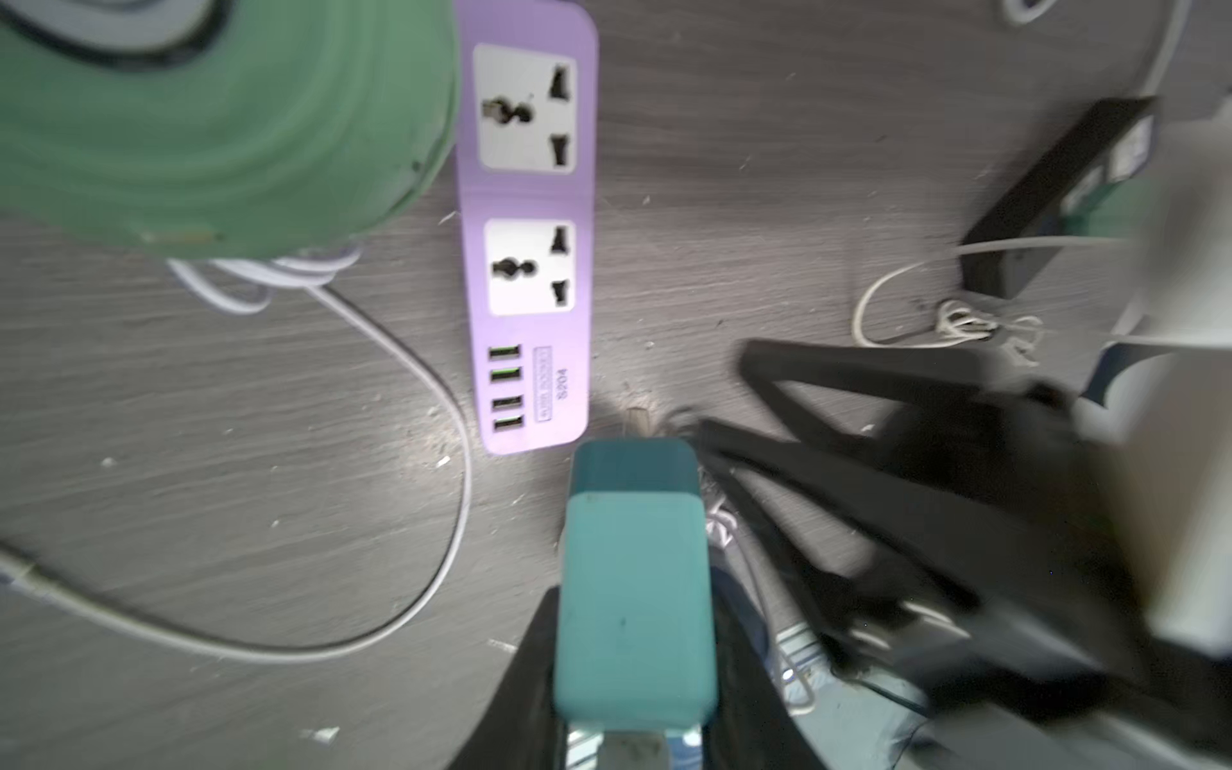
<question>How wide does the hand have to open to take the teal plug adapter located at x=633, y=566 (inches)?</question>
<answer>0.9 in</answer>
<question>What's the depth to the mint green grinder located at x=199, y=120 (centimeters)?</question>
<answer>5.5 cm</answer>
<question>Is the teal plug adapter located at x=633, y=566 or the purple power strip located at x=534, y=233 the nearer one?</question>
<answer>the teal plug adapter</answer>
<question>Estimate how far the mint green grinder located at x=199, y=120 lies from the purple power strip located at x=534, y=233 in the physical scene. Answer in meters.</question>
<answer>0.107 m</answer>
